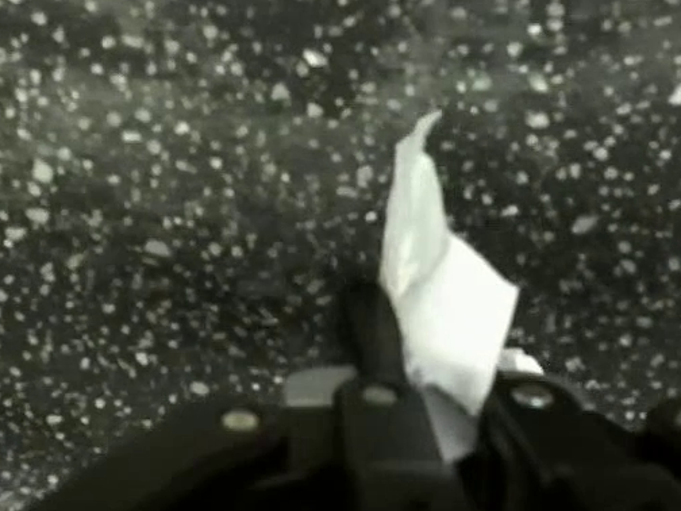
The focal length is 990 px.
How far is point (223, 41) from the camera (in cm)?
15.0
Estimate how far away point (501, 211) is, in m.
0.157
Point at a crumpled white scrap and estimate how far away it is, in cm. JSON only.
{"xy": [456, 317], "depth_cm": 14.6}
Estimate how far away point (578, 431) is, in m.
0.121
